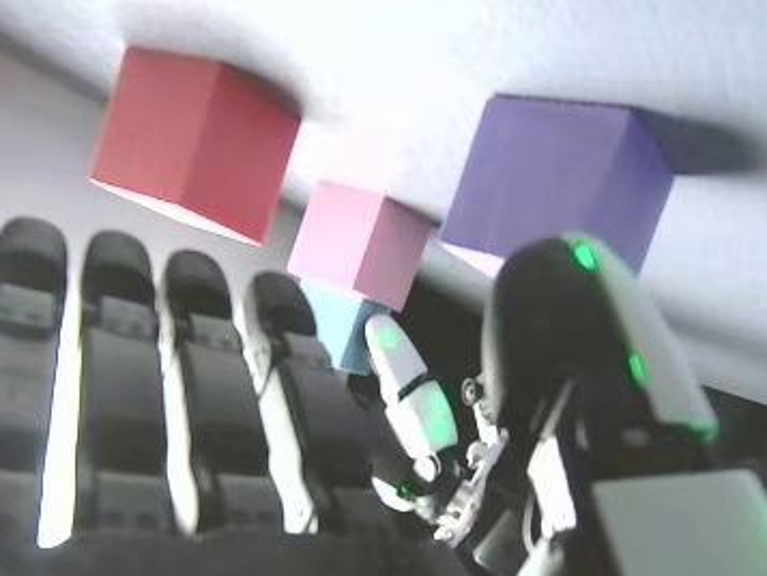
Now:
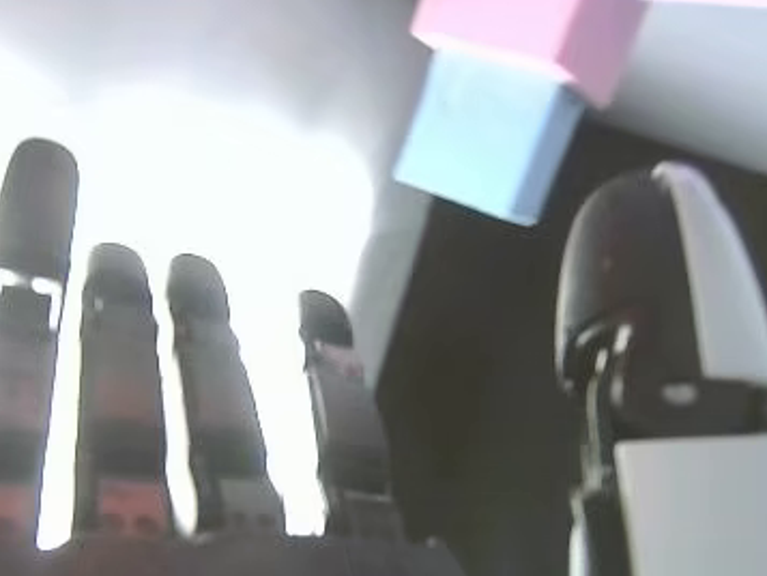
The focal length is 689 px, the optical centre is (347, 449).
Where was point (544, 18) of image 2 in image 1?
[345, 261]
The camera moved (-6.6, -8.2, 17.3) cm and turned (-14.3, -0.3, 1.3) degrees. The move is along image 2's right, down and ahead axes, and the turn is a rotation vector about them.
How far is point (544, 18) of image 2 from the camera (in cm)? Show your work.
In image 1: (345, 261)
Lens distortion: too large to triangulate
Depth by eye ≈ 21.6 cm
